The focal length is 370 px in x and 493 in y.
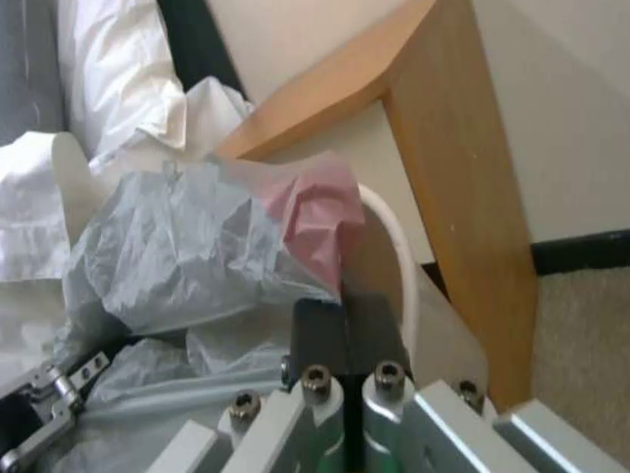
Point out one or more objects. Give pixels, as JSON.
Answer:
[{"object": "pink tint", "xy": [308, 204]}]

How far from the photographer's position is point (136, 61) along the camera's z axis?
0.69 meters

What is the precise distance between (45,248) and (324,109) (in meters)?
0.31

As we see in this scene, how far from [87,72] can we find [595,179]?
34.84 inches

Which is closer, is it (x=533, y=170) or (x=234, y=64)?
(x=533, y=170)

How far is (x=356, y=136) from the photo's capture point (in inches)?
14.73

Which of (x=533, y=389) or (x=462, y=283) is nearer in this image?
(x=462, y=283)

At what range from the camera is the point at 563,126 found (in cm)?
57.6

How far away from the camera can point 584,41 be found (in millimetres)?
520

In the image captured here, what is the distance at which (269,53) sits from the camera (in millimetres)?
775

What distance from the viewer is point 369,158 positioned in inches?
15.01

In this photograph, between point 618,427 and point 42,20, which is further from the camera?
point 42,20

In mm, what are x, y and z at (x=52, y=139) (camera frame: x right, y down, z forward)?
(-260, -72, 361)

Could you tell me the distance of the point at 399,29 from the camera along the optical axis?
17.84 inches

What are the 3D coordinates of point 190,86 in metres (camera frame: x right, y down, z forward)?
(-0.269, -0.243, 0.799)

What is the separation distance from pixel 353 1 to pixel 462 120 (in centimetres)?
28.9

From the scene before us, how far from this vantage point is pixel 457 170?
0.44 meters

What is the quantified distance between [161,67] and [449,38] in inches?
20.68
